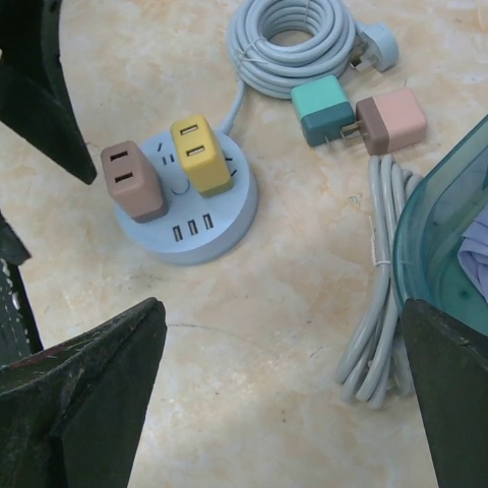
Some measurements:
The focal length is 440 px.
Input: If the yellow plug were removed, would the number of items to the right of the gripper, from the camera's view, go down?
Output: no
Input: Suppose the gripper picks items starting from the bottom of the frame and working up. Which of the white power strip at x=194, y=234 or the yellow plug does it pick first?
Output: the white power strip
